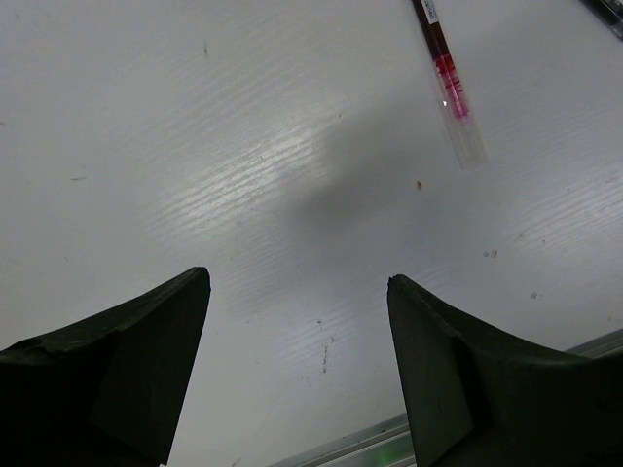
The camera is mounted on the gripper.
[request] Relative to the gripper, how far over to the left or right is the red pen?
[A] 0.096m to the left
[B] 0.096m to the right
[reply] B
[request] Along the approach direction, how far must the gripper still advance to reach the red pen?
[A] 0.105m
[B] 0.055m
[C] 0.029m
[D] 0.015m
[reply] A
